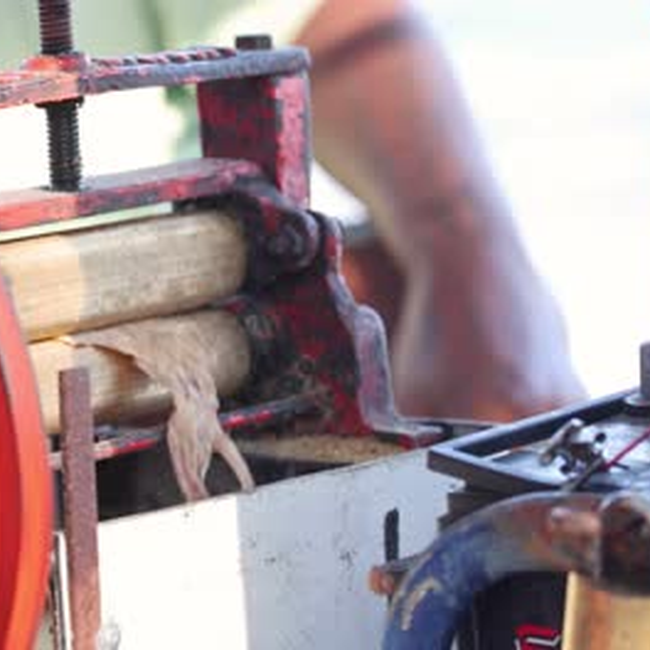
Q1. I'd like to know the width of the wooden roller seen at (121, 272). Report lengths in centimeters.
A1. About 6.0 cm

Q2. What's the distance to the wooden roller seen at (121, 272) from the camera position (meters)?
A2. About 1.831 m

